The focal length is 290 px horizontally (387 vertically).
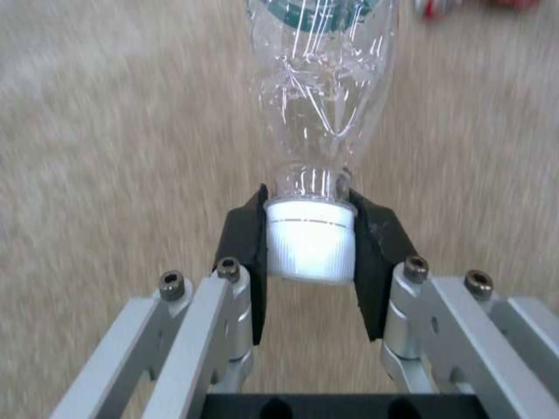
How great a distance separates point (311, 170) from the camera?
0.109m

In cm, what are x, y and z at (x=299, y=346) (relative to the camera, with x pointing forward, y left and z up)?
(19.7, -1.4, -7.1)

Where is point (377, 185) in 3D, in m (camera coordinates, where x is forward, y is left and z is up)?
(0.242, -0.084, 0.016)

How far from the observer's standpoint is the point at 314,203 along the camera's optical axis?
10.4cm

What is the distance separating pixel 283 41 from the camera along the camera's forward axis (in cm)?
10.8

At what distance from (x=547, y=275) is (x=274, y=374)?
0.209 meters

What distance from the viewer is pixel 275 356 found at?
0.198 metres

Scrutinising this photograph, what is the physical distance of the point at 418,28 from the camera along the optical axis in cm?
28.7

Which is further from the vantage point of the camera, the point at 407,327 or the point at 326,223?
the point at 326,223

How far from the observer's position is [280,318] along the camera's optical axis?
0.662 ft

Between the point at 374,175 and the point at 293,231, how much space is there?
16.3 centimetres

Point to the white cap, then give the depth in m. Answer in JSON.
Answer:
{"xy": [311, 241], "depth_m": 0.103}

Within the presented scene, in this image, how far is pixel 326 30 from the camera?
10.7 cm

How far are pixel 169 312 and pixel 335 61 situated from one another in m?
0.087

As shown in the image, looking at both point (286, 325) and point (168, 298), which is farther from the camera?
point (286, 325)

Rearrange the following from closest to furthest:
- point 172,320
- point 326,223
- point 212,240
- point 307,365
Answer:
1. point 172,320
2. point 326,223
3. point 307,365
4. point 212,240

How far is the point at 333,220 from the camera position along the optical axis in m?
0.104
